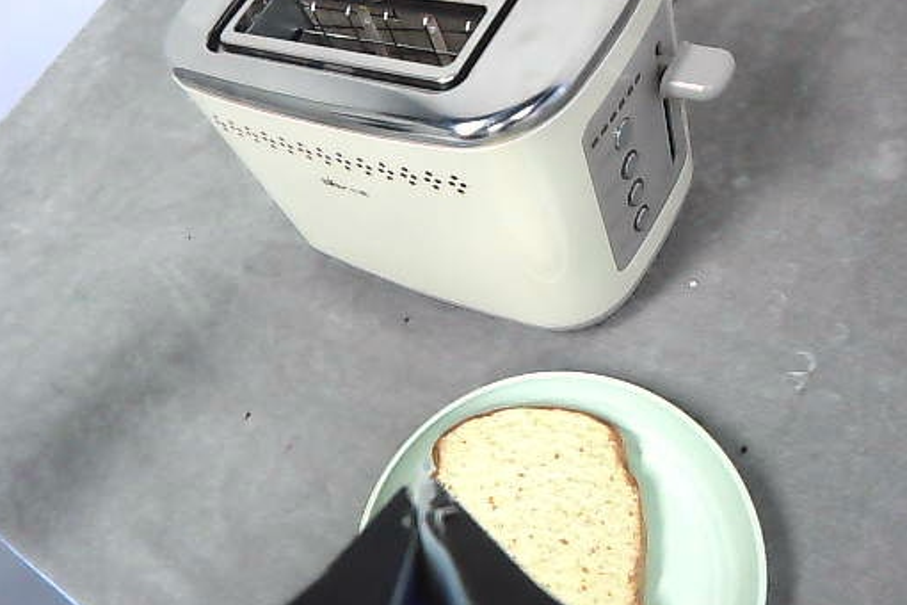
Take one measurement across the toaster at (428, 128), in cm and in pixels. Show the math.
True size ≈ 25.5 cm
Edges: (216, 128), (687, 128)
Size in the image = 687 − 216 = 471 px
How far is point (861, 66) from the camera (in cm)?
48.7
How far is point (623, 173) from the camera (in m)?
0.382
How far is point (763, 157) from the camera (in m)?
0.482
